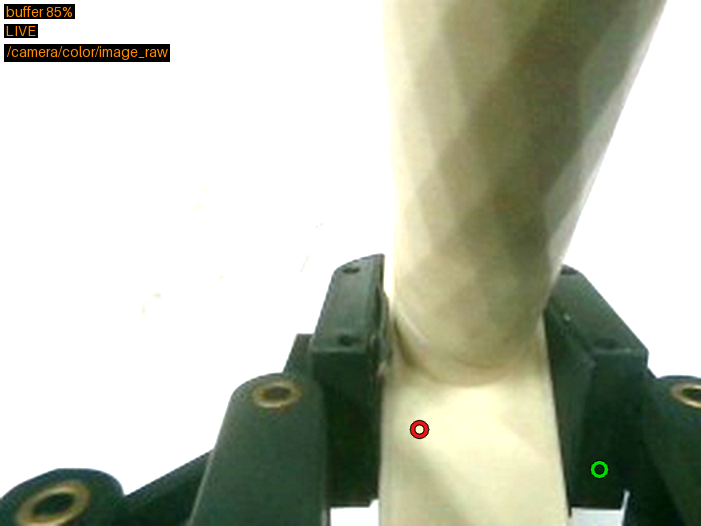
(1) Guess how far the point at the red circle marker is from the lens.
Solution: The range from the camera to the point at the red circle marker is 8.1 cm.
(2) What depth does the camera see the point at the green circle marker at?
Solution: The distance between the lens and the point at the green circle marker is 7.7 cm.
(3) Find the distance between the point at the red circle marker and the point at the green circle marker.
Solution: Taking depth into account, the point at the red circle marker and the point at the green circle marker are 2.6 cm apart.
